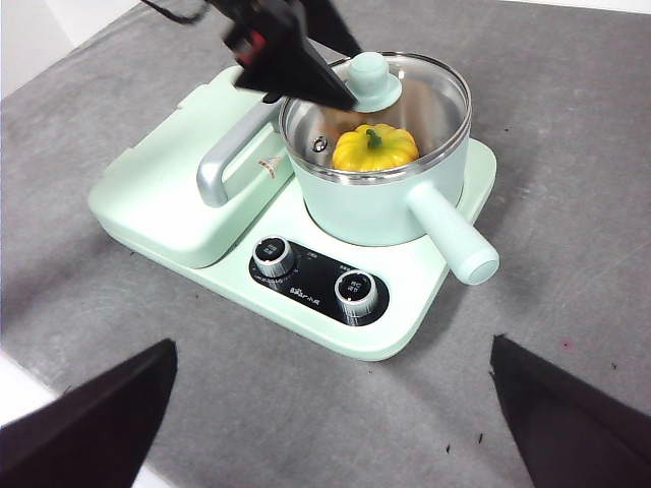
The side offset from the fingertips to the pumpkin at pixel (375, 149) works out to four centimetres to the right.
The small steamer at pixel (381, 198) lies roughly twenty-four centimetres from the fingertips.
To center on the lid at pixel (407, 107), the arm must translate right.
